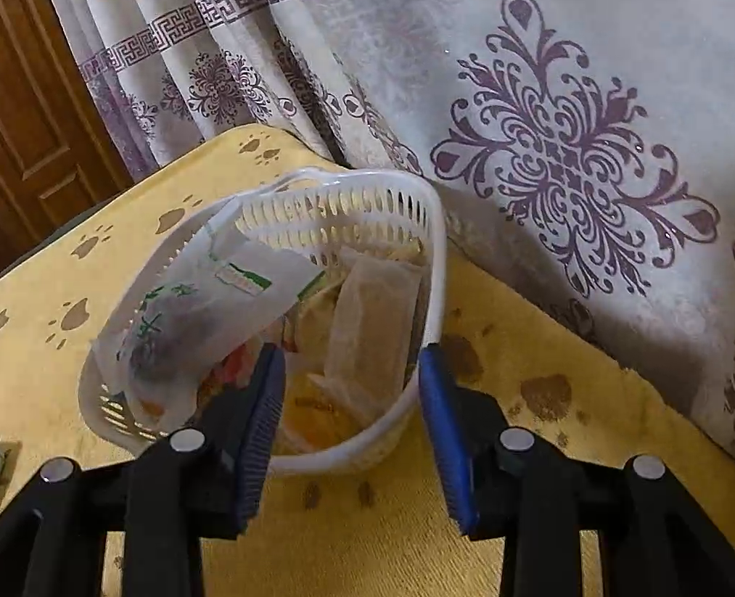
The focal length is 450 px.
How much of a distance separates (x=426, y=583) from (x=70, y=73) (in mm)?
1388

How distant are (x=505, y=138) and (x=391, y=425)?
0.144m

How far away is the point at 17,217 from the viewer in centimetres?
105.1

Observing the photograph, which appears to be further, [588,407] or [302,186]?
[302,186]

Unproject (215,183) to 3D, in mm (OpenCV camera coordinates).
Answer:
(-167, -124, 459)

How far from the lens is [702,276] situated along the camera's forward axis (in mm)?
133

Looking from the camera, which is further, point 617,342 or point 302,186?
point 302,186

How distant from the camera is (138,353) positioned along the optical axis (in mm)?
164

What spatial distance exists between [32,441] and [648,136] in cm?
39.9

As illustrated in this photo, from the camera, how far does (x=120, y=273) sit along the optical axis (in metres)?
0.381

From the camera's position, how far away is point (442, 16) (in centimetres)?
16.2

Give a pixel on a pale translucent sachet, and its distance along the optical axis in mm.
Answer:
(371,329), 162 mm

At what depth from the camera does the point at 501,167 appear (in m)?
0.211

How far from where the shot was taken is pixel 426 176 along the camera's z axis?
215mm

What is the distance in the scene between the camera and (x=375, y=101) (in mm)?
205

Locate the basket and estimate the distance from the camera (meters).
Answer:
(397, 206), 0.230 meters

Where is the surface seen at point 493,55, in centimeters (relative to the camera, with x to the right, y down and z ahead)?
(5.5, -10.0, 16.2)

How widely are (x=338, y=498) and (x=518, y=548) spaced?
0.143 meters

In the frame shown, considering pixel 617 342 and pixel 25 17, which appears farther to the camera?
pixel 25 17
